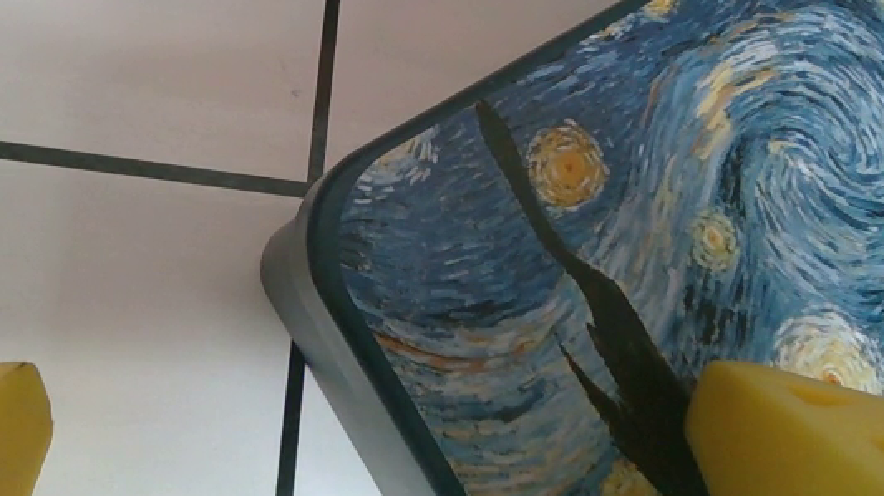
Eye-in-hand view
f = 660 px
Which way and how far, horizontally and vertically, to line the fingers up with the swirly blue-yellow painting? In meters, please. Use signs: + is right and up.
[0.052, 0.029]

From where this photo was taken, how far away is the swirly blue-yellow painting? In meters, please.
0.101

